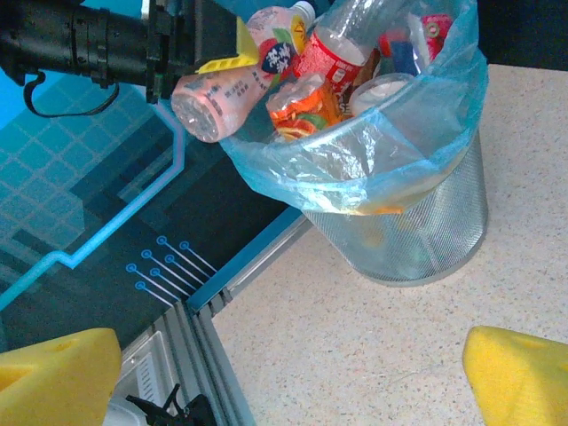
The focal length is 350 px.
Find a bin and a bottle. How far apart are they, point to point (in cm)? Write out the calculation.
Bin: at (414, 248), depth ≈ 38.9 cm
Bottle: at (342, 43), depth ≈ 33.9 cm
Difference across the image ≈ 22.4 cm
Depth difference = 38.9 - 33.9 = 5.0 cm
Straight-line distance = √(difference across the image² + depth difference²) = √(22.4² + 5.0²) = 23.0 cm
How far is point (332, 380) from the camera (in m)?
0.437
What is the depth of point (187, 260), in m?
0.666
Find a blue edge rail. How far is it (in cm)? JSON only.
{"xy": [209, 290], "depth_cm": 68.8}
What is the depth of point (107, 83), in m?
0.297
